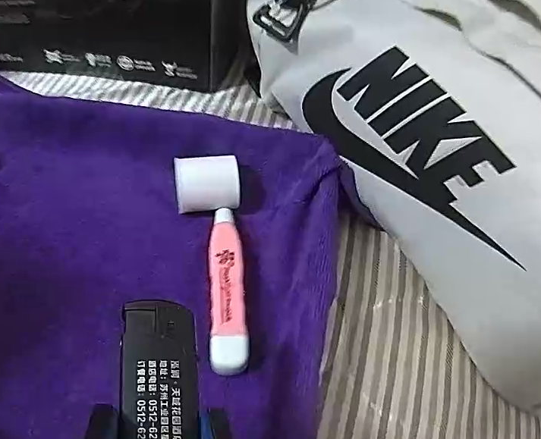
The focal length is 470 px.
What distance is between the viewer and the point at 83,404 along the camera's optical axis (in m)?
0.174

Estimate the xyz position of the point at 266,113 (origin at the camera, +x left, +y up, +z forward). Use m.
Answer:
(0.001, 0.076, 0.330)

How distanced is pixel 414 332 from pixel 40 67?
336 millimetres

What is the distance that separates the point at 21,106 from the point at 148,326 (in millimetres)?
211

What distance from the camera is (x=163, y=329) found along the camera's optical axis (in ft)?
0.397

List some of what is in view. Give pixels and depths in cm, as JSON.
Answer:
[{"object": "grey Nike bag", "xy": [492, 166], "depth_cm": 18.0}, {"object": "black lighter", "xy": [159, 431], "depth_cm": 10.5}, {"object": "white tape roll", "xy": [207, 183], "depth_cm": 23.5}, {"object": "pink highlighter", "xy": [228, 295], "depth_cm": 20.7}]

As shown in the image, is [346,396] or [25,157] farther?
[25,157]

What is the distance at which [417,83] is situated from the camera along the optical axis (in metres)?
0.203

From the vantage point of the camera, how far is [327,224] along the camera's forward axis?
0.220 meters

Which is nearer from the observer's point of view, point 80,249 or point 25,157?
point 80,249

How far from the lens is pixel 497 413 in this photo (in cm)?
20.6

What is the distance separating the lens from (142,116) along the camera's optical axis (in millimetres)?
255

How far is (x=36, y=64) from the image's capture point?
0.337 metres

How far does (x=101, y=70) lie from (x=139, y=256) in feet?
0.610

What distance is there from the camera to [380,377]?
21.0 centimetres

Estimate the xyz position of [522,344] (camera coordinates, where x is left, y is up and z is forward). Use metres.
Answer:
(-0.117, -0.049, 0.185)

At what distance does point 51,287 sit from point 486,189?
0.676 feet

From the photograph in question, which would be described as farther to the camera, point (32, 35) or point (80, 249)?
point (32, 35)
